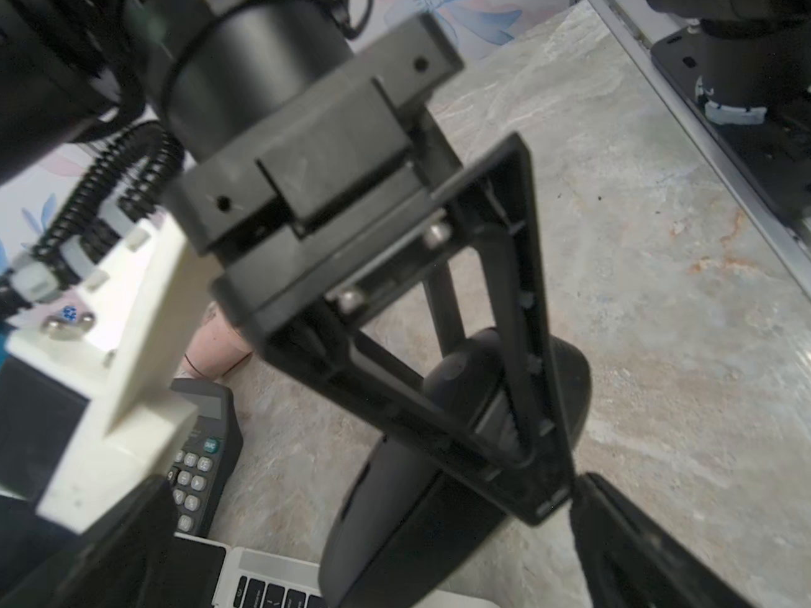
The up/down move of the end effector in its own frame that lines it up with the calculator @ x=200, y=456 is 229 millimeters down.
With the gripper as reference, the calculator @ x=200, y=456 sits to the left.
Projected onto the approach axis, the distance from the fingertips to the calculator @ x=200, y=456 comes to 191 millimeters.
